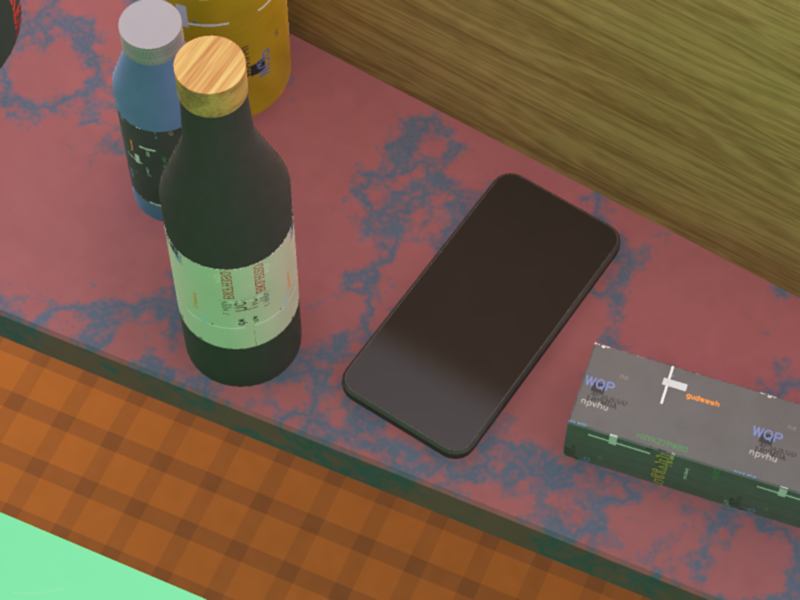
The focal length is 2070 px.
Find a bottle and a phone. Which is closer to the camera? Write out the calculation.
Bottle: at (229, 225), depth: about 92.2 cm
Phone: at (481, 315), depth: about 106.0 cm
Comparison: 92.2 < 106.0
Answer: bottle
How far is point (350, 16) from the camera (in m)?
1.111
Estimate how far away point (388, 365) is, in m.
1.045
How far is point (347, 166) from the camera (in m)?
1.115
